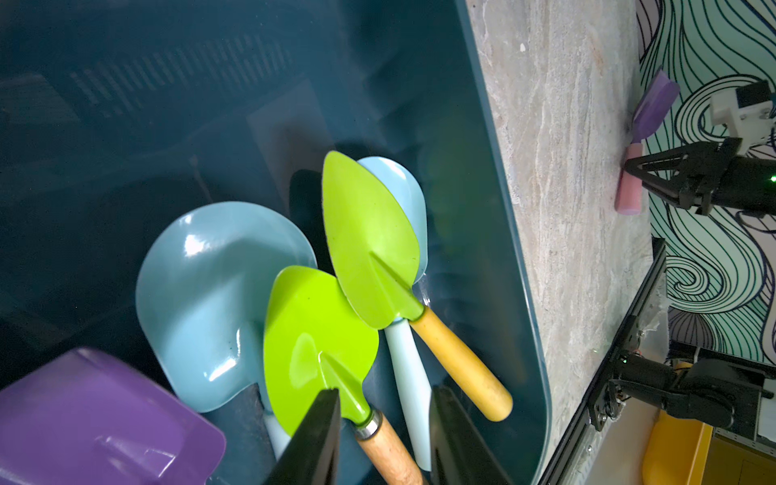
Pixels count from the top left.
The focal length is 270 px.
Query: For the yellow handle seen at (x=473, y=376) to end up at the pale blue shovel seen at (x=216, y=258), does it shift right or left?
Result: left
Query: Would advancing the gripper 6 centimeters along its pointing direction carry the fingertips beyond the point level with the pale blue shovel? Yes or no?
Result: yes
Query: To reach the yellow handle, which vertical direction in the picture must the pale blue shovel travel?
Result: down
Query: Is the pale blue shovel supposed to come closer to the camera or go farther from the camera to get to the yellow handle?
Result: farther
